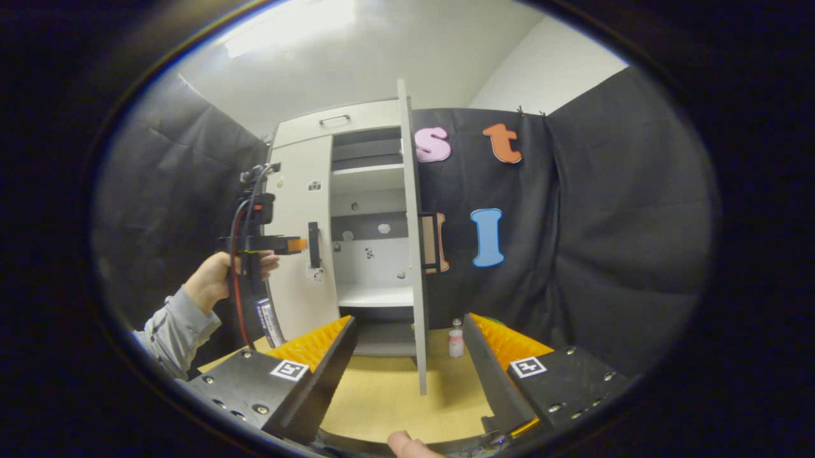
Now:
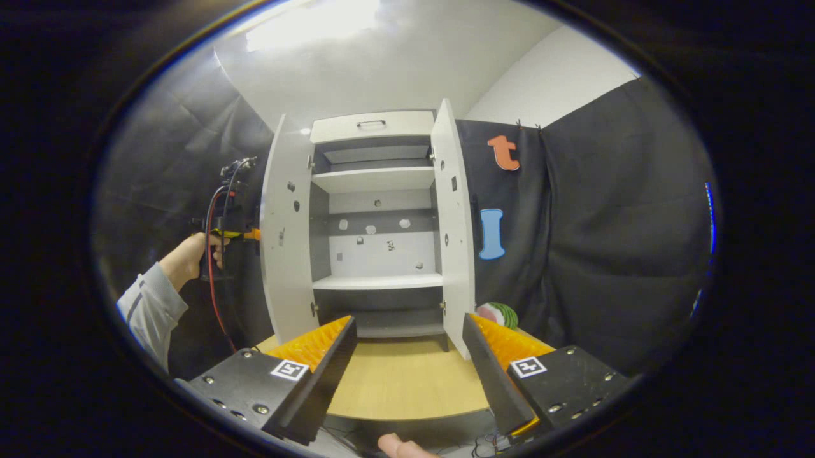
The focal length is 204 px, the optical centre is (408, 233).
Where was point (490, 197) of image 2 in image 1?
[486, 195]
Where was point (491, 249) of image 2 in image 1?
[487, 255]
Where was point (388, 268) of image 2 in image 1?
[368, 277]
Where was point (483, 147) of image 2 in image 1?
[478, 138]
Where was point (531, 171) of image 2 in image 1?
[535, 163]
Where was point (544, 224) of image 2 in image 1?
[550, 225]
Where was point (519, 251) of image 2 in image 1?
[522, 257]
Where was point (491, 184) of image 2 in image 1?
[488, 180]
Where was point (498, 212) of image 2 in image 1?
[495, 212]
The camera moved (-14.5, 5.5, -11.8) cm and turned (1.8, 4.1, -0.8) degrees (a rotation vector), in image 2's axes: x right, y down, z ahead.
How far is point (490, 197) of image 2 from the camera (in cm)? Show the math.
Match in image 1: (486, 195)
Lens distortion: too large to triangulate
Depth ≈ 103.3 cm
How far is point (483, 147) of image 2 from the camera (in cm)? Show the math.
Match in image 1: (478, 138)
Lens distortion: too large to triangulate
Depth ≈ 103.8 cm
